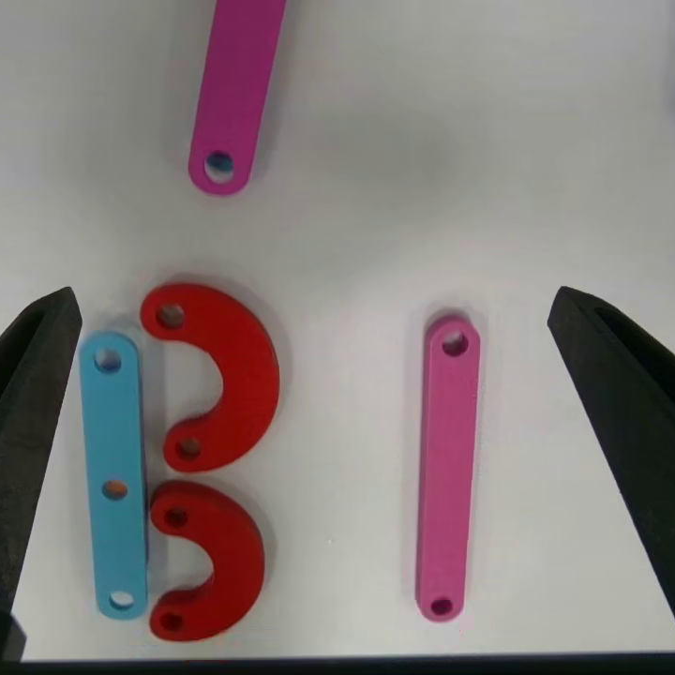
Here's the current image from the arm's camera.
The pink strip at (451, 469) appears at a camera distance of 8.8 inches.
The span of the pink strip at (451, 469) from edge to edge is 0.8 inches.
